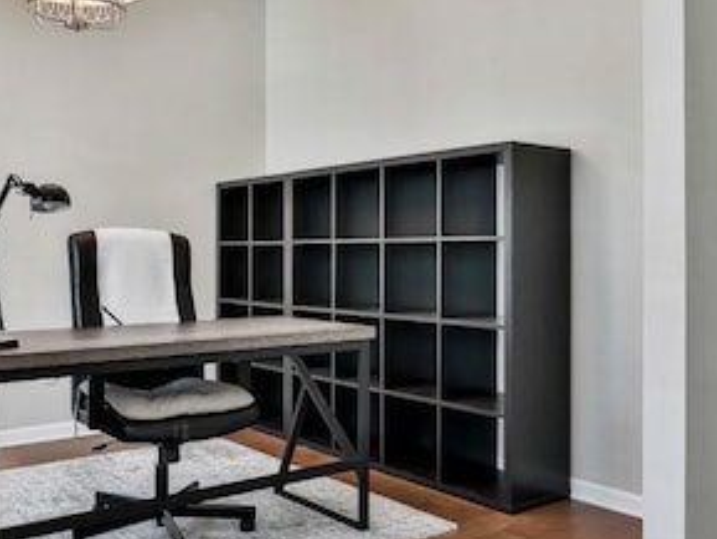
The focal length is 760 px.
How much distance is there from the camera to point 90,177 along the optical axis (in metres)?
4.02

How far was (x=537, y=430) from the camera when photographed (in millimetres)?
3178

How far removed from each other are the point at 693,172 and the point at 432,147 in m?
1.68

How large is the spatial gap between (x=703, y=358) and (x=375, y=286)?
199 cm

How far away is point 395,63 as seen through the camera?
3997 millimetres

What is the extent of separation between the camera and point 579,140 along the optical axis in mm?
3275

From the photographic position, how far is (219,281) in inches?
183

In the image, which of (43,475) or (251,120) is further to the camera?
(251,120)

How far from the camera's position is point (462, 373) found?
3619mm

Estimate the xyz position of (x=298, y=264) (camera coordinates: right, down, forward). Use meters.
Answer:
(-0.36, -0.03, 4.36)

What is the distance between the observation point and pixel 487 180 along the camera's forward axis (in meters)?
3.49

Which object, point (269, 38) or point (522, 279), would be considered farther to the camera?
point (269, 38)

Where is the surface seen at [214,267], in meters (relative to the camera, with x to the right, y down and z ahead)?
(-0.90, -0.02, 4.64)

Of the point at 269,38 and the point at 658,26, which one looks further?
the point at 269,38

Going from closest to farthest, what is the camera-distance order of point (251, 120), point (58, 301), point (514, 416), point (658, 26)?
point (658, 26) < point (514, 416) < point (58, 301) < point (251, 120)

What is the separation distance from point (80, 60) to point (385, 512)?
281 centimetres

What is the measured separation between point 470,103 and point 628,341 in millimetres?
1300

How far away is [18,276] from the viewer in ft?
12.4

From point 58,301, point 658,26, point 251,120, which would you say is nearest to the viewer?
point 658,26

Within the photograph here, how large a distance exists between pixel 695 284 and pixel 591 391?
1.08 meters

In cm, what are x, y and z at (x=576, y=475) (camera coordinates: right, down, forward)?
(88, 85, 330)

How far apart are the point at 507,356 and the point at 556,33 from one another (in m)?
1.38

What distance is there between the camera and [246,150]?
4.74 m
